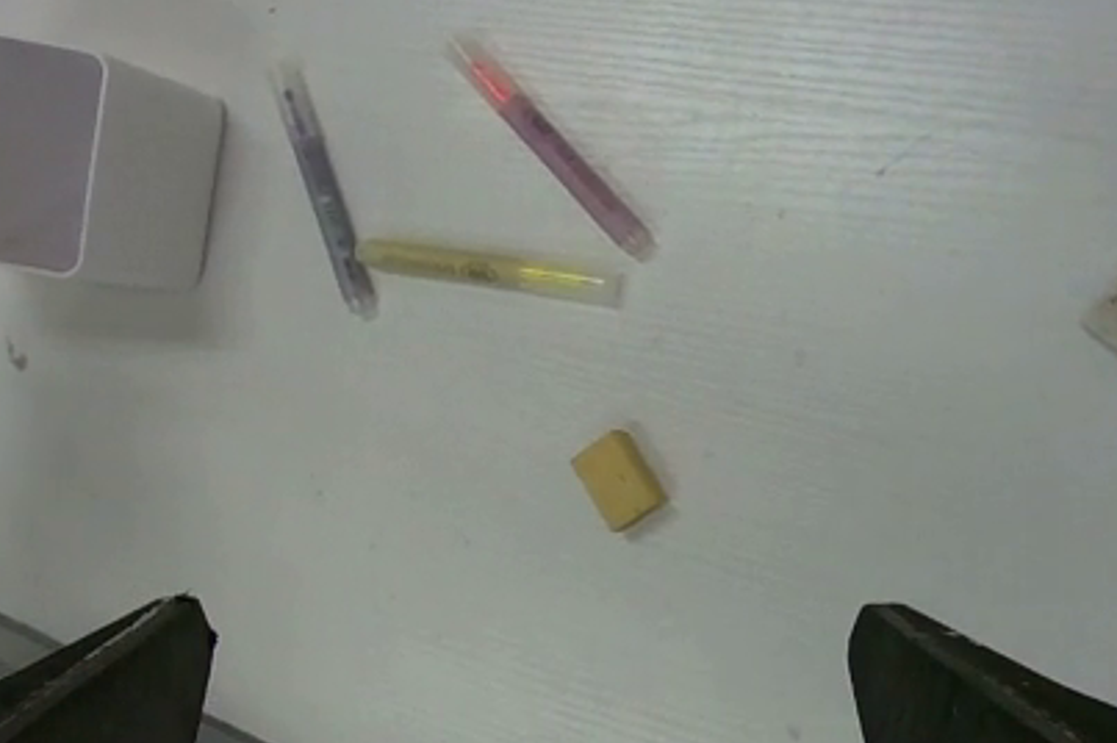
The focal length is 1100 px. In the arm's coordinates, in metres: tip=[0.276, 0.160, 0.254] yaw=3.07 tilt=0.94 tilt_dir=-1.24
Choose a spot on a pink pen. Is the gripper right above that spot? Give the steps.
Pink pen: pixel (505, 95)
Where the gripper would land: (882, 521)
Offset right in the picture ≈ -0.142 m
Offset up in the picture ≈ 0.164 m
Picture right, in the arm's axes = (cos(yaw), sin(yaw)) = (cos(3.07), sin(3.07)) = (-0.997, 0.072)
Picture up, in the arm's axes = (-sin(yaw), cos(yaw)) = (-0.072, -0.997)
Move = offset right * picture right + offset up * picture up = -0.142 * (-0.997, 0.072) + 0.164 * (-0.072, -0.997) = (0.130, -0.174) m
Target = tip + move = (0.276, 0.160) + (0.130, -0.174) = (0.406, -0.014) m
Distance to move = sqrt(0.130^2 + (-0.174)^2) = 0.217 m
Lined up (within 0.02 m)? 0.217 >= 0.02, so no
